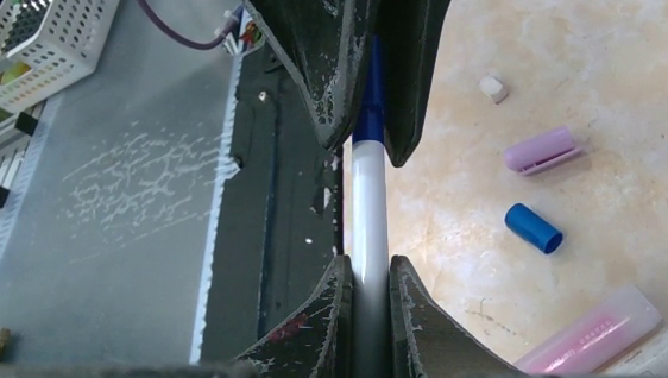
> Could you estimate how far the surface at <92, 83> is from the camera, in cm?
74.1
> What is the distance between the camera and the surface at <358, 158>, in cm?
14.0
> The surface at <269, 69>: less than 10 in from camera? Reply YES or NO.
NO.
